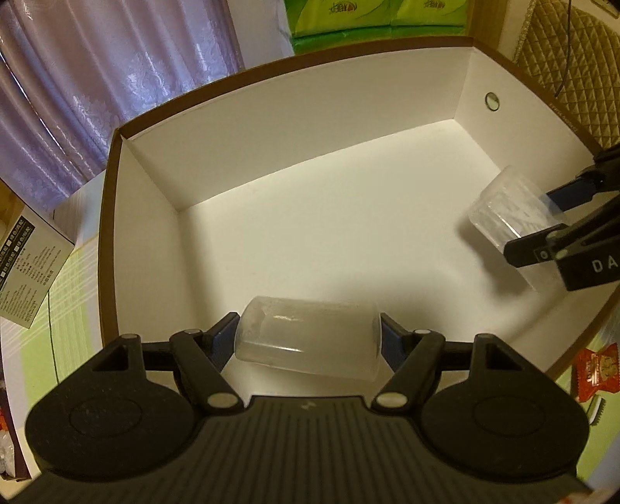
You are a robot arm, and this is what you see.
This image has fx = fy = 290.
- Tell which is farther away: the spot at pixel (227, 311) or the spot at pixel (415, 144).
- The spot at pixel (415, 144).
- If you measured from the camera, would the spot at pixel (229, 189) or the spot at pixel (458, 339) be closer?
- The spot at pixel (458, 339).
- Find which of the spot at pixel (180, 347) and the spot at pixel (483, 48) lies farther from the camera.
- The spot at pixel (483, 48).
- At what distance from the camera does the spot at pixel (484, 428) appear?
- 4.5 cm.
